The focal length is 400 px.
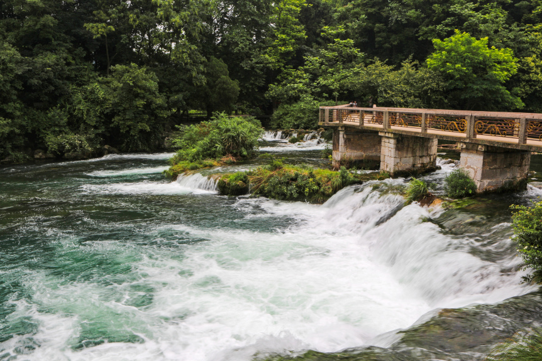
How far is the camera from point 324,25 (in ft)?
168

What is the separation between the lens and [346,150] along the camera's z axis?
22.8 metres

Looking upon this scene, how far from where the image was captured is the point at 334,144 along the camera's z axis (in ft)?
77.7

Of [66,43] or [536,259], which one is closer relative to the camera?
[536,259]

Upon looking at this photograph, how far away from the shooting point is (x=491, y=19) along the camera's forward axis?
38.9m

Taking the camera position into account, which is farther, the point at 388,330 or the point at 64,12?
the point at 64,12

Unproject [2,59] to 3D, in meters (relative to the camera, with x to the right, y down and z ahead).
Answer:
(-18.77, -8.44, 28.29)

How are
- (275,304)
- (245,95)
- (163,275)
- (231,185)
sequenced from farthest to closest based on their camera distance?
(245,95) > (231,185) > (163,275) > (275,304)

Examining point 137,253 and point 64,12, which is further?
point 64,12

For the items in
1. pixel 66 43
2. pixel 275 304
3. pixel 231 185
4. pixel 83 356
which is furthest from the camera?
pixel 66 43

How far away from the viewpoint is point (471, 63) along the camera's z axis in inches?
1360

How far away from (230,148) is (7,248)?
1516cm

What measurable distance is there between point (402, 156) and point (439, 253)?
970 centimetres

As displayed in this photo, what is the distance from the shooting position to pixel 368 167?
75.4ft

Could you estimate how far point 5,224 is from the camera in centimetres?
1537

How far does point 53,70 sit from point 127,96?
5789mm

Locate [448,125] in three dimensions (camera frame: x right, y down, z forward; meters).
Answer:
(7.22, -2.24, 16.46)

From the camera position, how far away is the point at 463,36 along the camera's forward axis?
113 ft

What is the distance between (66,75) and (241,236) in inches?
1086

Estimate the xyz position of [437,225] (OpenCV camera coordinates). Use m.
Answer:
(5.03, 1.35, 12.12)

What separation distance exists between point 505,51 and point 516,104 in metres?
4.83

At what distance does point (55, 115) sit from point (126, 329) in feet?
98.5

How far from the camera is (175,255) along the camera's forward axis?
12.2 m
